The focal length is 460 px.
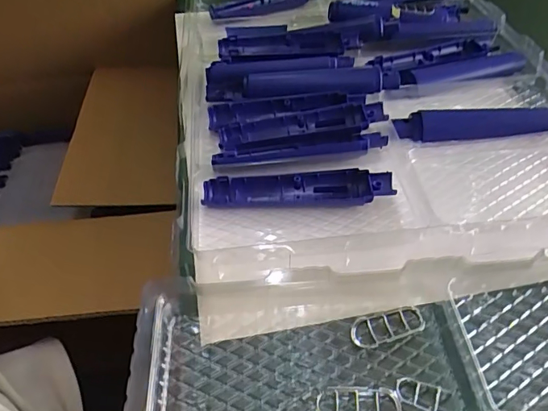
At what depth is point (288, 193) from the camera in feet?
1.35

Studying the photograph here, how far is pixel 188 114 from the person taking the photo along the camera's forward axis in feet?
1.58

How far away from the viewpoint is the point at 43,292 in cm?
51.5

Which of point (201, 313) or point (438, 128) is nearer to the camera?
point (201, 313)

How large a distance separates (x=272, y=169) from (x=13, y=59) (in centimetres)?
69.7

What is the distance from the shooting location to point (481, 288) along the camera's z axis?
0.34 metres

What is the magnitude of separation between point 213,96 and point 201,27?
0.21 m

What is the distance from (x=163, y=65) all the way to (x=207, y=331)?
0.64 meters

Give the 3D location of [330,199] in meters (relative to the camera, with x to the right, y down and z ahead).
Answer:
(0.051, -0.005, 0.415)

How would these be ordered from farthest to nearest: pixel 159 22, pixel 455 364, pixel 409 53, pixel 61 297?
pixel 159 22, pixel 409 53, pixel 61 297, pixel 455 364

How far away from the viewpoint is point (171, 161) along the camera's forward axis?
34.98 inches

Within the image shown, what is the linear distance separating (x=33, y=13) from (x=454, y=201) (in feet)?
2.56

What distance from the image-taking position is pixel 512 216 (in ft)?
1.27

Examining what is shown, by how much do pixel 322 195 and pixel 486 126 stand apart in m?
0.19

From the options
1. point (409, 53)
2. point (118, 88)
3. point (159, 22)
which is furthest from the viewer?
point (118, 88)

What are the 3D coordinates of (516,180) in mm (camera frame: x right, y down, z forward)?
(221, -22, 417)

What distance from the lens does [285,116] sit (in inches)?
18.80

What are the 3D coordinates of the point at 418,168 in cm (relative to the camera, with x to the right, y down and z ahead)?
(13.7, -3.5, 43.5)

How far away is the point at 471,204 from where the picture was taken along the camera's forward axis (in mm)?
402

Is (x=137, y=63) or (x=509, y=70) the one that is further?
(x=137, y=63)

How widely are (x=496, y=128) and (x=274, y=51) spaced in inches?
10.29

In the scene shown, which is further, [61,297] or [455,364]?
[61,297]

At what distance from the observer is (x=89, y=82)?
0.87 meters
